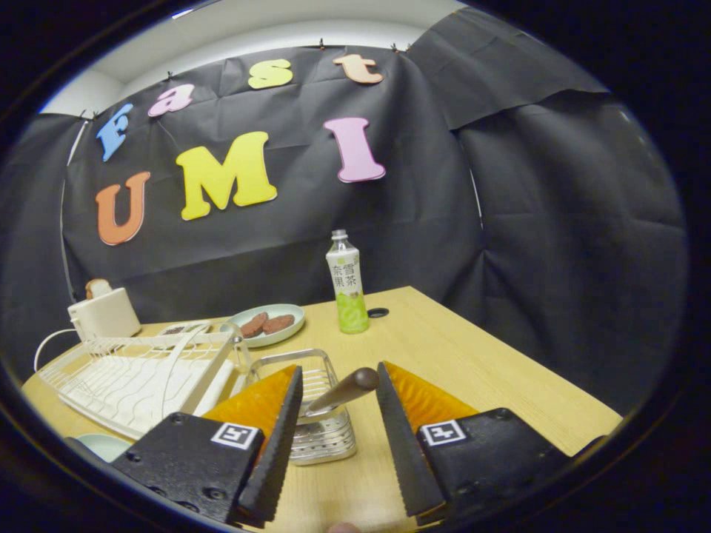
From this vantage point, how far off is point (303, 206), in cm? 72 centimetres
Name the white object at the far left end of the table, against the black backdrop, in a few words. a white toaster with bread
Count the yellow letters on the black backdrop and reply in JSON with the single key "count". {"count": 2}
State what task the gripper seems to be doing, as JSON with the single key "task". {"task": "handling a dark-handled utensil at a metal wire basket"}
